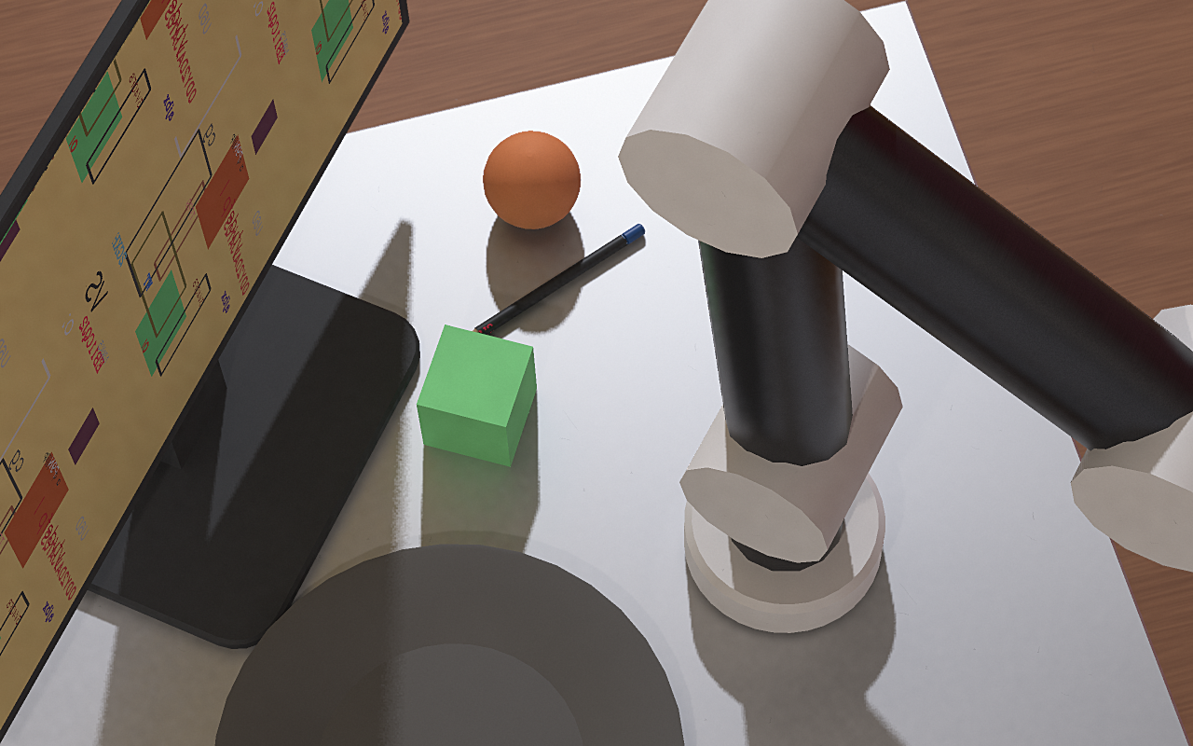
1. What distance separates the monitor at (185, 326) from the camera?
4.8 feet
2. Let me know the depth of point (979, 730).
5.0 feet
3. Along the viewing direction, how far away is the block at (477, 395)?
5.1 feet
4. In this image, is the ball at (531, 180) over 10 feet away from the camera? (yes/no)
No
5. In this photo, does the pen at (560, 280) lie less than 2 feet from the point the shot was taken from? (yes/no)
No
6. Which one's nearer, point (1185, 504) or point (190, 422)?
Point (1185, 504)
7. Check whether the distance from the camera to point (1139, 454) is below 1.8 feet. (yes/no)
No
